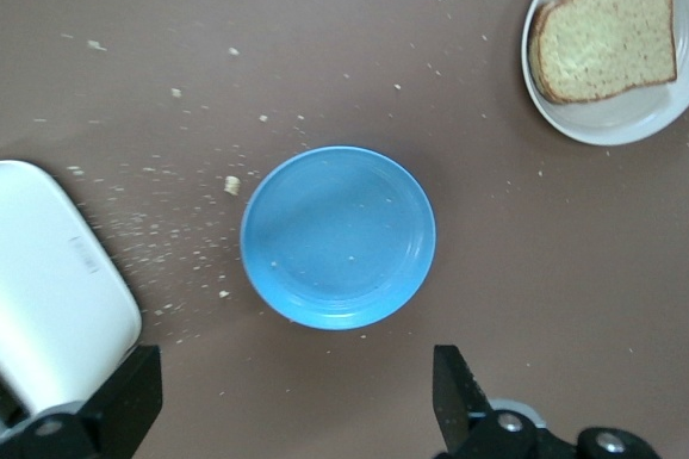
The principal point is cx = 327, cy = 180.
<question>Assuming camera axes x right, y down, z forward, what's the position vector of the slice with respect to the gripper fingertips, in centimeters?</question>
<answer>27.5, -19.5, 28.0</answer>
